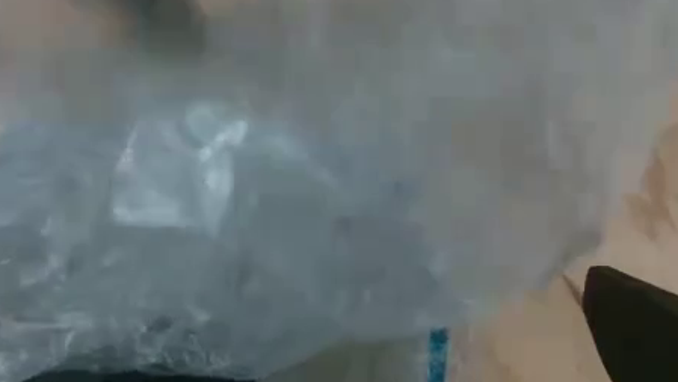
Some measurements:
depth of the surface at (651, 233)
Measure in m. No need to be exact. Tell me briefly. About 0.15 m.
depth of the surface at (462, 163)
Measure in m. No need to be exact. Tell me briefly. About 0.17 m.
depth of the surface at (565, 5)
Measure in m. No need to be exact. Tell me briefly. About 0.17 m.
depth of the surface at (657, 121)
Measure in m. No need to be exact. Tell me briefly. About 0.16 m.
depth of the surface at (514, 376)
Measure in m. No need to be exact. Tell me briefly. About 0.16 m.
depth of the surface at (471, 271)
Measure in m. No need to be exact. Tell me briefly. About 0.17 m.
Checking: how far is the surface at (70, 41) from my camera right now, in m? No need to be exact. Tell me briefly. 0.19 m, roughly.
